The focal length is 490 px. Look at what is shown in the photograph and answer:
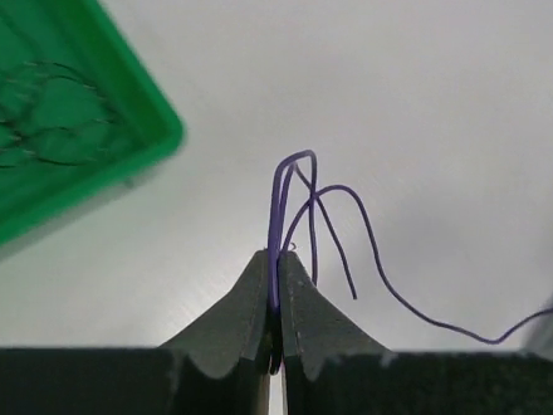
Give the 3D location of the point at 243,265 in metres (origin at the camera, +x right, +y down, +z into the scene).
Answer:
(-0.028, 0.048, 0.411)

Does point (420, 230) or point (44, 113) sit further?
point (420, 230)

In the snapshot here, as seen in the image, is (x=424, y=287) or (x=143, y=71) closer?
(x=143, y=71)

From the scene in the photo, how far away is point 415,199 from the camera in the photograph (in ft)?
1.576

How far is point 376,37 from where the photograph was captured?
527mm

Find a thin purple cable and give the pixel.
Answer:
[313, 182]

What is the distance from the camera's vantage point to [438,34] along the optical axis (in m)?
0.555

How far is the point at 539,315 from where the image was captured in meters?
0.487

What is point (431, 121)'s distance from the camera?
515 millimetres

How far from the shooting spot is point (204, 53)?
1.508ft

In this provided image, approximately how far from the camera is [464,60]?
0.556m

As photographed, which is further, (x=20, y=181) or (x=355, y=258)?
(x=355, y=258)

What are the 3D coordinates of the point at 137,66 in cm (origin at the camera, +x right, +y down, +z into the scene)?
(-10.4, -10.6, 36.8)

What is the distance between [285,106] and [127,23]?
163mm

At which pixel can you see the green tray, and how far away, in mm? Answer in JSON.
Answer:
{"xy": [39, 206], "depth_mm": 319}

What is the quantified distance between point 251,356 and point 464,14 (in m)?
0.608

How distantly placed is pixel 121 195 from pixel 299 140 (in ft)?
0.553

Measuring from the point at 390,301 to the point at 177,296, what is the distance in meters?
0.187

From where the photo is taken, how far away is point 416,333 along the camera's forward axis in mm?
440
